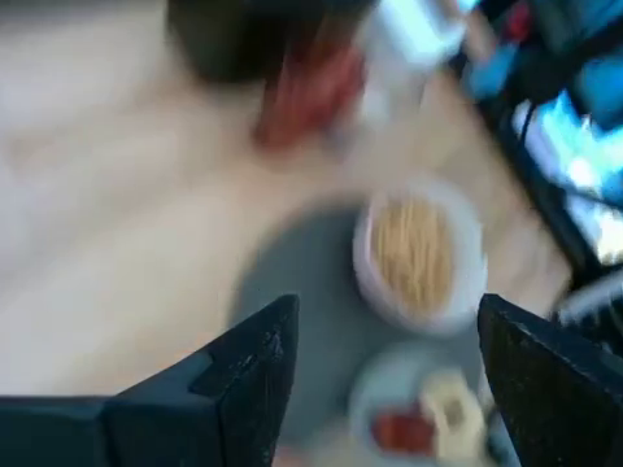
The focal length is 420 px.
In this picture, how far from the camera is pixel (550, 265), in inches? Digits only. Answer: 29.3
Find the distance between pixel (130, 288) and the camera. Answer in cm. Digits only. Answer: 42.9
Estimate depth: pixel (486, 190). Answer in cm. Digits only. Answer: 70.6
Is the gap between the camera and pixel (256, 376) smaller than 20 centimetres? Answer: yes
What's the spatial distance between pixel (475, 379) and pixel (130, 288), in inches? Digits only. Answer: 18.9
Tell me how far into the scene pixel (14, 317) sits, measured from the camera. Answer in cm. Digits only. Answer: 38.4
